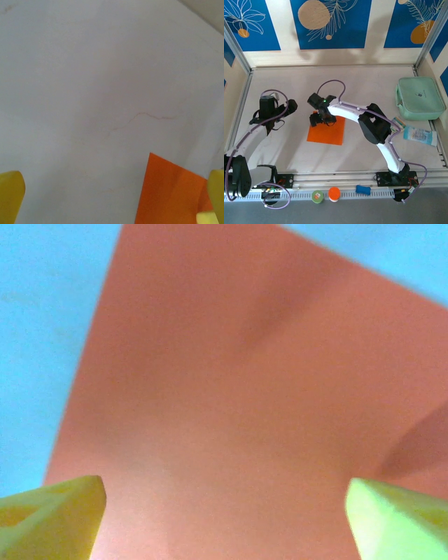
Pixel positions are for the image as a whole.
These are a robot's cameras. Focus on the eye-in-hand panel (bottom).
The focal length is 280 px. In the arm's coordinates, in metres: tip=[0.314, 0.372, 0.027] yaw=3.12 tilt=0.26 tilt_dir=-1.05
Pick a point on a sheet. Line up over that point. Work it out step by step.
Sheet: pixel (231, 385)
Where the gripper would land: (229, 476)
Offset right in the image ≈ 0.000 m
Offset up in the image ≈ 0.035 m
Image right, in the arm's axes = (cos(yaw), sin(yaw)) = (cos(3.12), sin(3.12)) = (-1.000, 0.022)
Image up, in the arm's axes = (-sin(yaw), cos(yaw)) = (-0.022, -1.000)
Move = offset right * image right + offset up * image up = 0.000 * (-1.000, 0.022) + 0.035 * (-0.022, -1.000) = (-0.001, -0.035) m
Goal = tip + move = (0.314, 0.372) + (-0.001, -0.035) = (0.313, 0.337) m
Distance to move = sqrt((-0.001)^2 + (-0.035)^2) = 0.035 m
Already lined up (within 0.02 m)? 0.035 >= 0.02, so no
